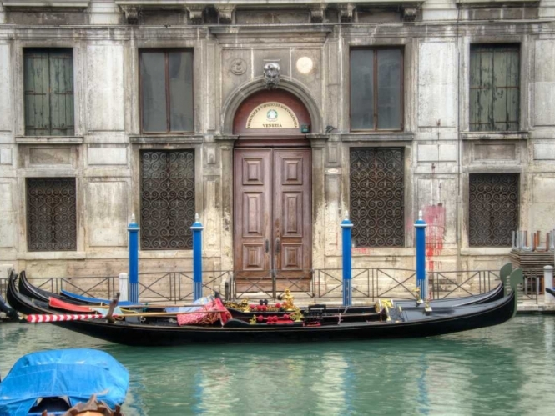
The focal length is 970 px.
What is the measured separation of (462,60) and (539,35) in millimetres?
1506

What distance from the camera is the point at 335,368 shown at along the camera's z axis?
44.5 feet

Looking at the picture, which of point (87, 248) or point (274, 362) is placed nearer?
point (274, 362)

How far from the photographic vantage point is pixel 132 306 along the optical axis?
15022 mm

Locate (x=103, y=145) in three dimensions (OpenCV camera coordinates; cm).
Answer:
(-330, -118, 1837)

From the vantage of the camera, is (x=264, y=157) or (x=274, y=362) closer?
(x=274, y=362)

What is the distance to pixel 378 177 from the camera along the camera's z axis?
18.7 m

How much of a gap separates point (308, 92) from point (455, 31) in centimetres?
300

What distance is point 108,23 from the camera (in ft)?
59.9

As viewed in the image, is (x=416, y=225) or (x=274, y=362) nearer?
(x=274, y=362)

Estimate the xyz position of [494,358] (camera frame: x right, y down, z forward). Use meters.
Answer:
(3.12, 2.16, 14.03)

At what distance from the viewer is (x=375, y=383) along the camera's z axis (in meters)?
12.6

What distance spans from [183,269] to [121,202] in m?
1.73

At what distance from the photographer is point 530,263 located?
1793 cm

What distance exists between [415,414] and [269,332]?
12.8 feet

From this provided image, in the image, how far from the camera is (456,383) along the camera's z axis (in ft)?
41.5

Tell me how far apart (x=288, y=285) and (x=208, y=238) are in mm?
1771

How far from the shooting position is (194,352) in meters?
14.6

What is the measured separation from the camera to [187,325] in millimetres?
14657

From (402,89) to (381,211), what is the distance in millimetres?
2365

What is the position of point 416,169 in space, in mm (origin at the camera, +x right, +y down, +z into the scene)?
(2655, -731, 18563)
